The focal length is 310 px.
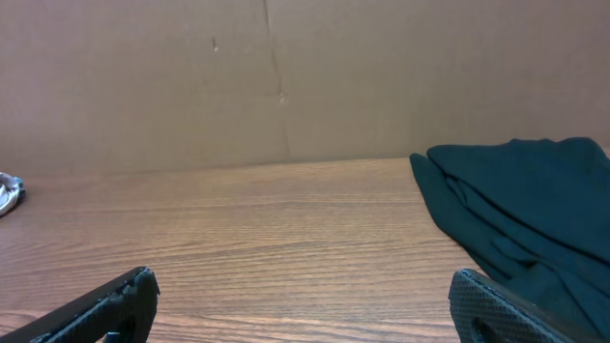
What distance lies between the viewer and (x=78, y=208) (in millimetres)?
573

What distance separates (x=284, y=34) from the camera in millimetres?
541

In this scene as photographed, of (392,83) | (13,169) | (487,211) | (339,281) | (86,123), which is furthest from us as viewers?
(13,169)

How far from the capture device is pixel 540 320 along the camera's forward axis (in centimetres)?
6.2

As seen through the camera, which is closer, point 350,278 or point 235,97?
point 350,278

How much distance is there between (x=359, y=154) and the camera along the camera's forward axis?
2.089ft

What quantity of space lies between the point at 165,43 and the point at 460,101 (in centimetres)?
54.6

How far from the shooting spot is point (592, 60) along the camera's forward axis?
0.522 meters

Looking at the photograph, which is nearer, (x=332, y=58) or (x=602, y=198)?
(x=602, y=198)

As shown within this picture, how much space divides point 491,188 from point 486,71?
9.32 inches

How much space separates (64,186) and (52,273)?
0.342 meters

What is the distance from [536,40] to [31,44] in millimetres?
900

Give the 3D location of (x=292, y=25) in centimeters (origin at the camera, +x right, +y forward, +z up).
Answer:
(-2.1, 53.4, 25.0)

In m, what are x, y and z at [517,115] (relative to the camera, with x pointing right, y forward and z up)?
(0.392, 0.575, 0.103)

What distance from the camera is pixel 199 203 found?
538 millimetres

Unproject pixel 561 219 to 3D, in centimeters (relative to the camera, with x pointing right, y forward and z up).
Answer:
(29.5, 35.9, -5.6)

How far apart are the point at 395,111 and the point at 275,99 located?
0.228m

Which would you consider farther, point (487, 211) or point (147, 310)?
point (487, 211)

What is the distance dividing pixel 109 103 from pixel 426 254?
0.640 meters

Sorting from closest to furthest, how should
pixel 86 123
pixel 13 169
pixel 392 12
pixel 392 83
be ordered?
pixel 392 12, pixel 392 83, pixel 86 123, pixel 13 169

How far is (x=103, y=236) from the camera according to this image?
18.85 inches

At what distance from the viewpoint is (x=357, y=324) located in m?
0.295

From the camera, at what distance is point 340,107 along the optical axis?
1.952 feet
